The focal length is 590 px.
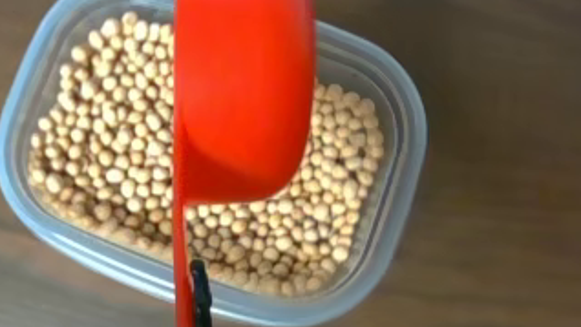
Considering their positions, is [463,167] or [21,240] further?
[463,167]

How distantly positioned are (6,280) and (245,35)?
221 mm

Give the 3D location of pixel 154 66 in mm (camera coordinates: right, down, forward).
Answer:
(-59, -42, 254)

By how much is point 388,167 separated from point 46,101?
13.9 cm

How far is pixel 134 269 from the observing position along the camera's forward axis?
216mm

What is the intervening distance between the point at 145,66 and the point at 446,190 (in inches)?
6.26

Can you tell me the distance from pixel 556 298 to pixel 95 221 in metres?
0.220

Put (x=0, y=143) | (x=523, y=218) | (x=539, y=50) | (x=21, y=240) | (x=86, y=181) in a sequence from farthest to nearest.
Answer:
(x=539, y=50), (x=523, y=218), (x=21, y=240), (x=86, y=181), (x=0, y=143)

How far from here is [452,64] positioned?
0.325 metres

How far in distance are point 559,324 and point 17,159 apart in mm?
259

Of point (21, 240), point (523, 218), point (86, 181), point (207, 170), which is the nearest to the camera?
point (207, 170)

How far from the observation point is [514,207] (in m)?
0.312

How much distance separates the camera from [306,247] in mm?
249

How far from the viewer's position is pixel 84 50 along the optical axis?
0.245 m

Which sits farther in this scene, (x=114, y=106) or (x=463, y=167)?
(x=463, y=167)

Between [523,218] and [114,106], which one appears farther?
[523,218]

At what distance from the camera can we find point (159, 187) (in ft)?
0.806

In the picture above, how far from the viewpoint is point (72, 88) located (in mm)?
243

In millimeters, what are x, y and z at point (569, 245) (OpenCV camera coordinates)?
(132, 41, 311)

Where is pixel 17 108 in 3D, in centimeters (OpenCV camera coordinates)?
(-10.8, -2.2, 22.2)

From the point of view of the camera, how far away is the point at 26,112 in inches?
8.90

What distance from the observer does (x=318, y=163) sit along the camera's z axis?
0.258 m

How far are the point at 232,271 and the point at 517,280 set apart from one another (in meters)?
0.145
